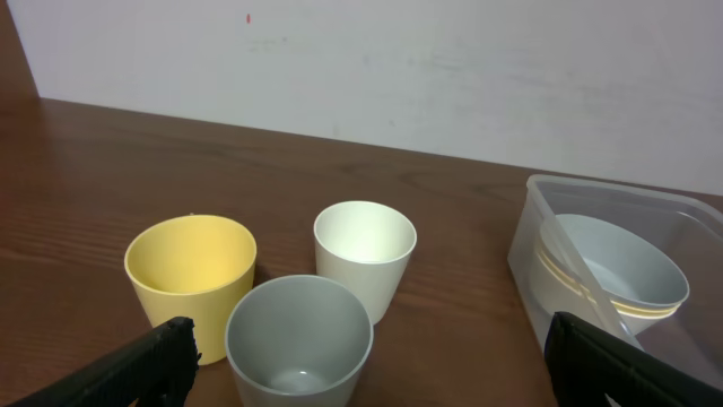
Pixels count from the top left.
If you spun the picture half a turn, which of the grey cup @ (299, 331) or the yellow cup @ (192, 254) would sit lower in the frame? the yellow cup
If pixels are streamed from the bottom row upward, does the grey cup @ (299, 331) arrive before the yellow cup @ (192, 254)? yes
